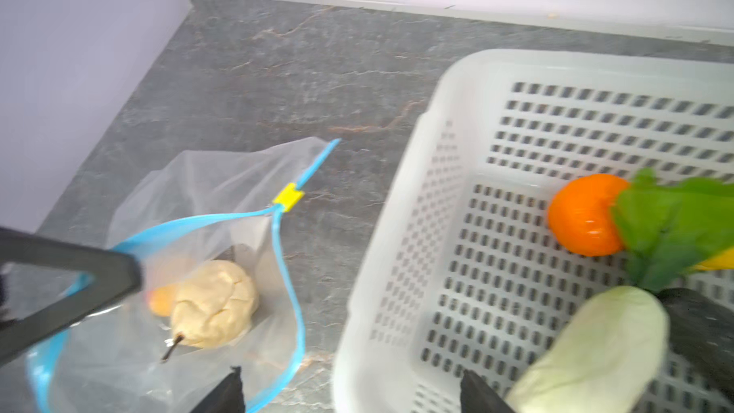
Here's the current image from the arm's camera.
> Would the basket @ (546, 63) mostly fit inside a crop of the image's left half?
No
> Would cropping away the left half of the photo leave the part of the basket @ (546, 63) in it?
Yes
